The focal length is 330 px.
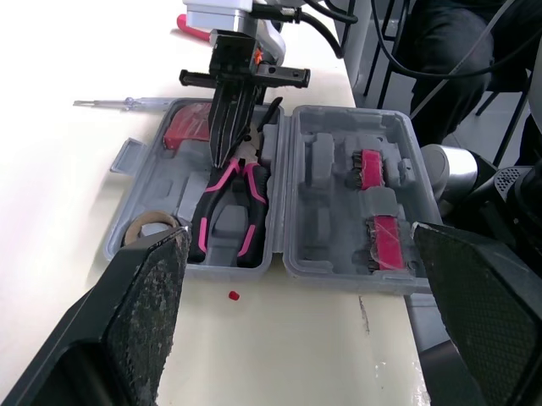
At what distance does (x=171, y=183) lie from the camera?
28.4cm

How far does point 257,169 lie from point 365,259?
11.4 cm

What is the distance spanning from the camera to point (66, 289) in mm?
229

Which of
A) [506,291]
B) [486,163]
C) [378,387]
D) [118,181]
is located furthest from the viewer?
[486,163]

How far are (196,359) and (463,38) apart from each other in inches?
41.55

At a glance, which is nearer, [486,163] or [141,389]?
[141,389]

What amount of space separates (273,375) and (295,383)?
1.3cm

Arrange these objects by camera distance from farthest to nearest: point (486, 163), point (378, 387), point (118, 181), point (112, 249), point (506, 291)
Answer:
point (486, 163) → point (118, 181) → point (112, 249) → point (378, 387) → point (506, 291)

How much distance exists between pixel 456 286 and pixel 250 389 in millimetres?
155

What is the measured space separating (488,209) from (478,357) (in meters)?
0.319

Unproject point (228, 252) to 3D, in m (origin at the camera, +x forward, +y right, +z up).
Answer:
(0.242, -0.033, -0.036)

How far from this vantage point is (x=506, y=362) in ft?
0.209

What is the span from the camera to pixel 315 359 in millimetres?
206

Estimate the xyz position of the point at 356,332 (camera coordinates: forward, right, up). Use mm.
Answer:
(217, 55, -85)

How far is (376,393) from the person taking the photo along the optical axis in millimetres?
195

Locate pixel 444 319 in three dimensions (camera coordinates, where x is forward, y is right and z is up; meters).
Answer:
(0.088, 0.046, -0.031)

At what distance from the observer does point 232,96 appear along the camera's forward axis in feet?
0.888

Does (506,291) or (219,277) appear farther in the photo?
(219,277)

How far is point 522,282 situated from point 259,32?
9.28 inches

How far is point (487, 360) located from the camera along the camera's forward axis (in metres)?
0.069

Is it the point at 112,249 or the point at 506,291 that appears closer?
the point at 506,291

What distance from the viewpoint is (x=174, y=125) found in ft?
1.058

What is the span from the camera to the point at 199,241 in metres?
0.237
